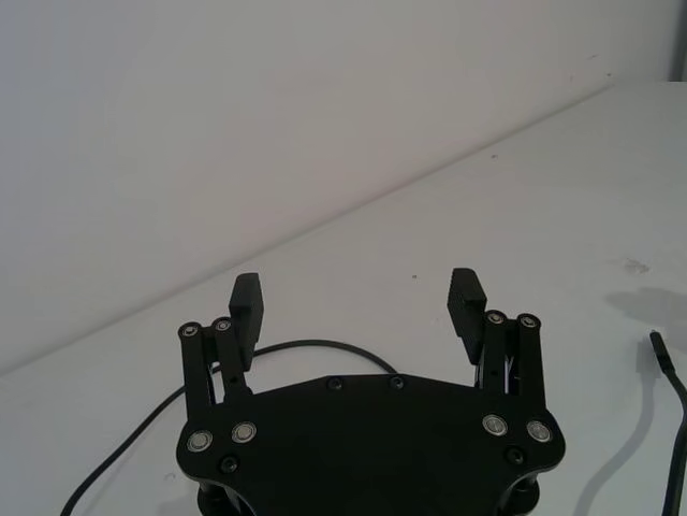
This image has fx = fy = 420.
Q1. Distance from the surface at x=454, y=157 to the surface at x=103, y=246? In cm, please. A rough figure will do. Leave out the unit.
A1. 52

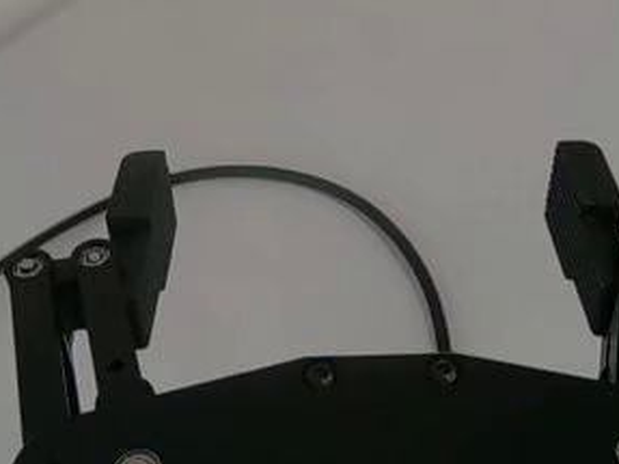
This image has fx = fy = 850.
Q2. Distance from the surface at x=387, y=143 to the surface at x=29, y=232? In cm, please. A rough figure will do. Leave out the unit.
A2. 15

